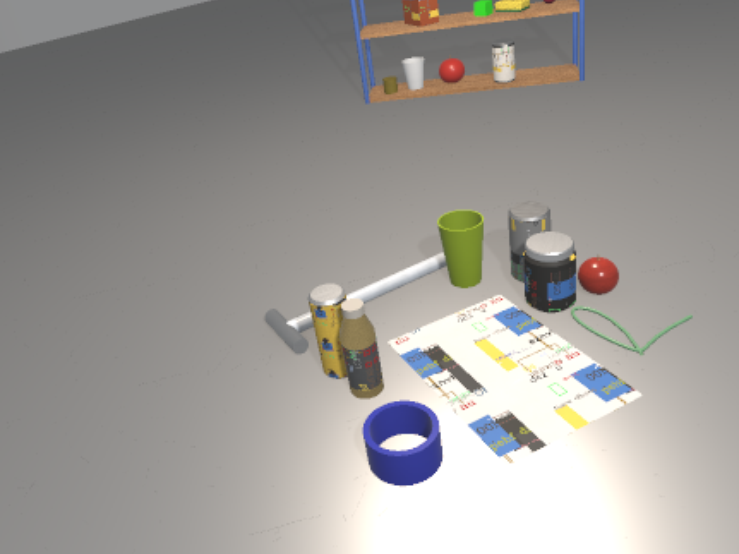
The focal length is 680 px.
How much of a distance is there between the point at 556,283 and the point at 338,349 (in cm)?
34.0

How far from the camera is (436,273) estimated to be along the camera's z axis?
47.52 inches

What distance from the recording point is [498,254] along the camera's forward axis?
1233 mm

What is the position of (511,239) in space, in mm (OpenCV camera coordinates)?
(231, -62, 1116)

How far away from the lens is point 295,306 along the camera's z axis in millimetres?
1179

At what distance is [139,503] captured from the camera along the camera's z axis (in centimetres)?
84.5

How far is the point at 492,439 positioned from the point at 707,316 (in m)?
0.392

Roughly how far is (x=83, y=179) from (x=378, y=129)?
33.80 inches

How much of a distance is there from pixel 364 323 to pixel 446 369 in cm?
15.7

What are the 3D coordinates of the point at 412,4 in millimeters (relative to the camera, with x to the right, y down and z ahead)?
(130, -819, 2008)

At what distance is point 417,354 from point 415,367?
0.103 feet

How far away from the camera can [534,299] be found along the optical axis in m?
1.060

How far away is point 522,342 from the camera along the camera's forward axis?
101.2 cm

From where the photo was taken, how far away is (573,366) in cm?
95.3

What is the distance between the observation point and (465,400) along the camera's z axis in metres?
0.923

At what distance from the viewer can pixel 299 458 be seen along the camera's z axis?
0.873m

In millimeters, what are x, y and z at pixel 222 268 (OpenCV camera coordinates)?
(-290, -17, 1334)

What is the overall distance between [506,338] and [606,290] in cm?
17.9

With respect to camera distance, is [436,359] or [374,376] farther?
[436,359]
